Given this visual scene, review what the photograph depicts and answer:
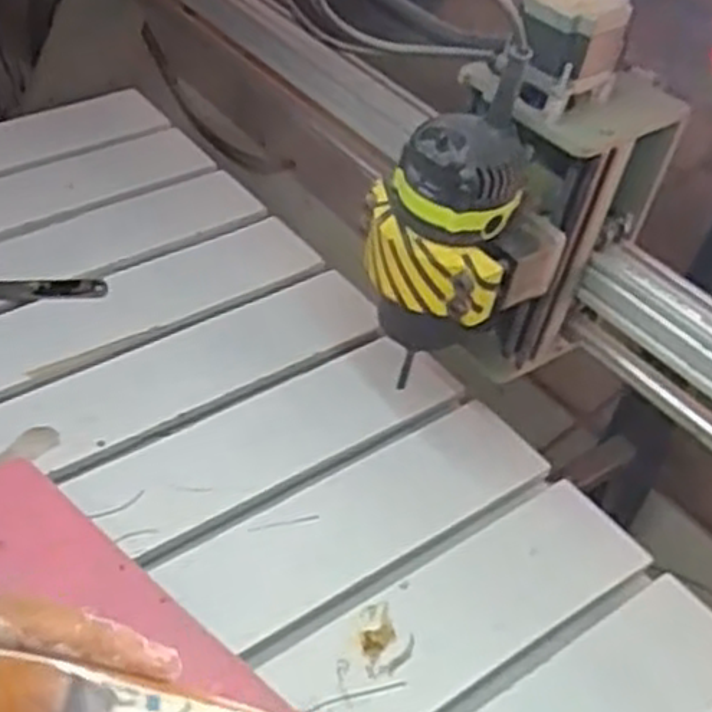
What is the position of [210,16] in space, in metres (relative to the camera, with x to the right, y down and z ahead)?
(-0.172, -0.403, 1.113)

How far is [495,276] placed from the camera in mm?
650

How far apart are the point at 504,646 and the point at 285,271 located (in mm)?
420

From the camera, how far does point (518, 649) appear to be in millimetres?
745

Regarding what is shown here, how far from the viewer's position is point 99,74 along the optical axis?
1.24m

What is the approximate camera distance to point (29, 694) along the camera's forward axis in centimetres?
27.0

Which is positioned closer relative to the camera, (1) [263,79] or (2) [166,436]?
(2) [166,436]

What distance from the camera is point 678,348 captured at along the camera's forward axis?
70.3cm

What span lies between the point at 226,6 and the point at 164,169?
8.02 inches

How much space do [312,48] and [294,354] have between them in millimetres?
397

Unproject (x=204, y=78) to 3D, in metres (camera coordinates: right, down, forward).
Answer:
(-0.193, -0.356, 1.206)

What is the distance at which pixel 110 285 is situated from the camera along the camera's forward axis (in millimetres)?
931

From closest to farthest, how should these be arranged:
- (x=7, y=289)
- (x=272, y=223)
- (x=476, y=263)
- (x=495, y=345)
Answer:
(x=476, y=263)
(x=495, y=345)
(x=7, y=289)
(x=272, y=223)

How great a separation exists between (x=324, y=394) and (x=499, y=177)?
32.1 cm

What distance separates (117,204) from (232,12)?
272 mm

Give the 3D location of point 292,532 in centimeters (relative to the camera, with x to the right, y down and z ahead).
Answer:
(-5.2, 13.7, 77.7)

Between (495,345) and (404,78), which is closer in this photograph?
(495,345)

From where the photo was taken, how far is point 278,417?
856mm

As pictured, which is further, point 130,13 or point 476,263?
point 130,13

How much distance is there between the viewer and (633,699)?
2.402 feet

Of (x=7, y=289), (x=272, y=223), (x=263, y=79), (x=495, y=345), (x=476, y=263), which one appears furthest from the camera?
(x=263, y=79)

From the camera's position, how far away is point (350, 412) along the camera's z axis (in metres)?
0.87

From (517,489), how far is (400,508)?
0.10 meters
